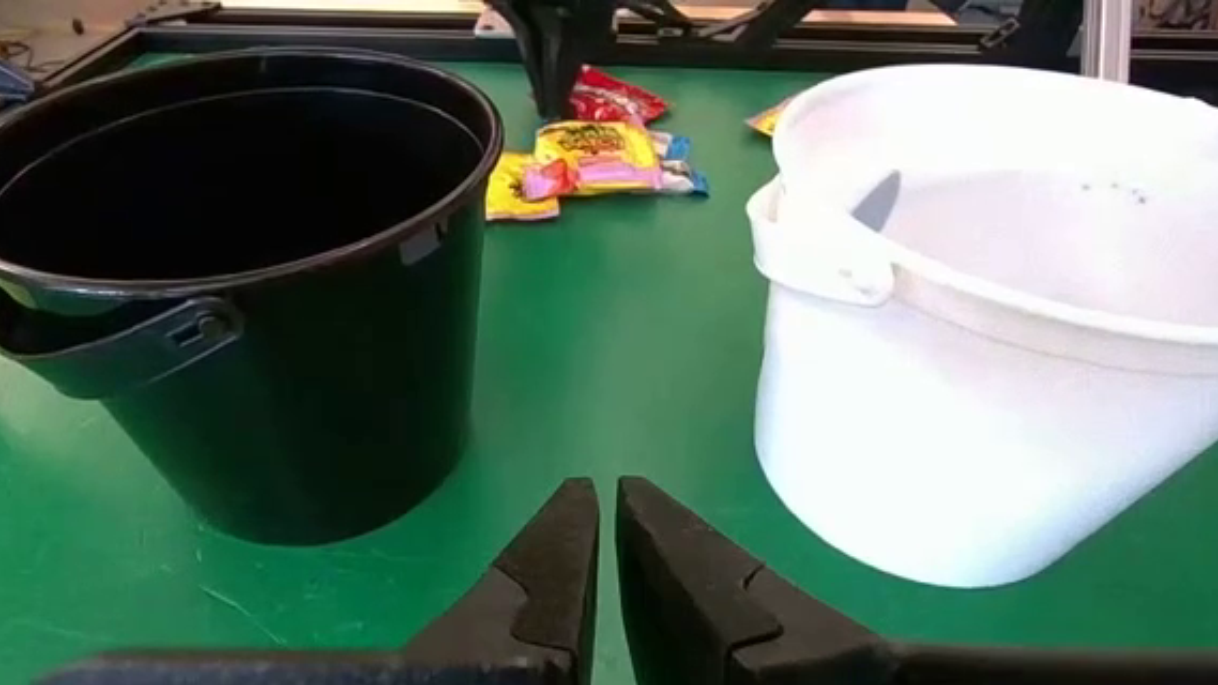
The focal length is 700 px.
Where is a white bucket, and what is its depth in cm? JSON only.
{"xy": [994, 386], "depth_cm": 15.8}
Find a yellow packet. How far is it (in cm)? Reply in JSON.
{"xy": [508, 204], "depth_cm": 37.6}
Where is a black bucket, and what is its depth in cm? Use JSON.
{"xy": [212, 212], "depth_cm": 25.6}
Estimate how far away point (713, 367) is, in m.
0.294
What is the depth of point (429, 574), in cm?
22.2
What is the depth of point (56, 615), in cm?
21.0
